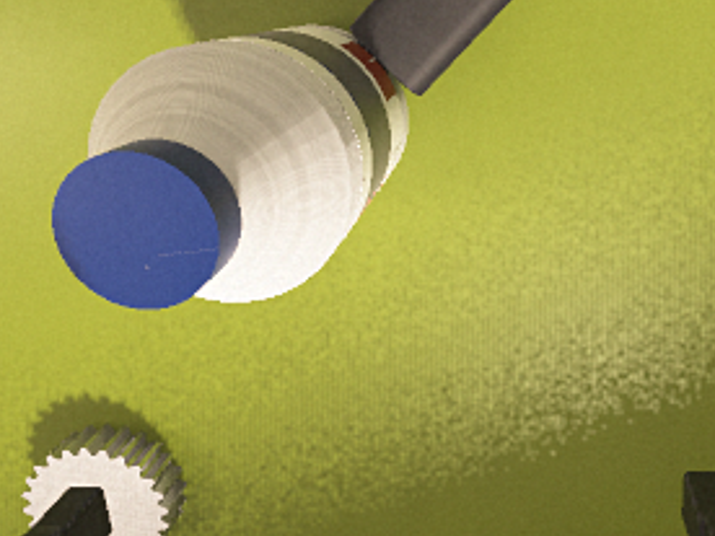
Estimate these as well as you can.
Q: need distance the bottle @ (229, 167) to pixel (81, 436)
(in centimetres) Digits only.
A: 21
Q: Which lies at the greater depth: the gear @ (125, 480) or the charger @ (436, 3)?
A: gear
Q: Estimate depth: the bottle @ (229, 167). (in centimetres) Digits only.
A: 18
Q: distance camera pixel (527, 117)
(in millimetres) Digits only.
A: 285
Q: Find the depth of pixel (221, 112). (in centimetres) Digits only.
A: 18
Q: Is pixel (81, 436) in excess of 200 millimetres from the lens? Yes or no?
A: Yes
